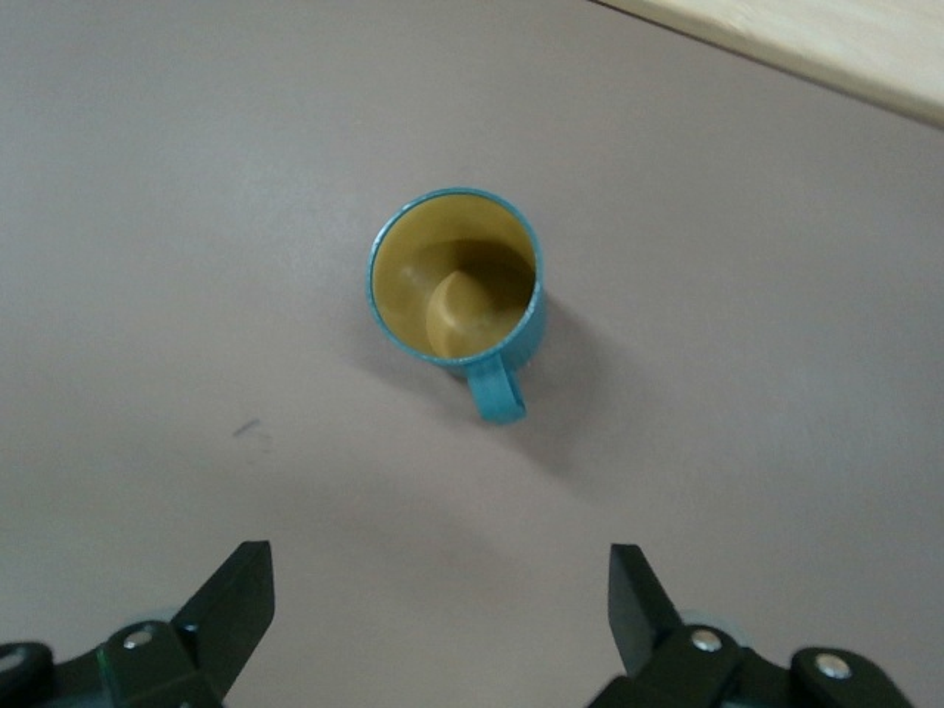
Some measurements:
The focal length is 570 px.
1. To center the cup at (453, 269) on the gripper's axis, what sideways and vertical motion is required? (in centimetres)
Shift 0.4 cm to the left and 10.2 cm up.
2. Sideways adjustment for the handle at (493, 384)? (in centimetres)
1.8 cm to the right, roughly.
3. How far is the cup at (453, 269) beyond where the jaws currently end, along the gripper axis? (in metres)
Roughly 0.199 m ahead of the tips.
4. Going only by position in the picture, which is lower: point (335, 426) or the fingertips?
In the picture, the fingertips appear lower than point (335, 426).
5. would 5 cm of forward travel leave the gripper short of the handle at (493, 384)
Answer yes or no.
yes
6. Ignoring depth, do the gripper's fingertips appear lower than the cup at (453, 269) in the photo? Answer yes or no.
Yes.
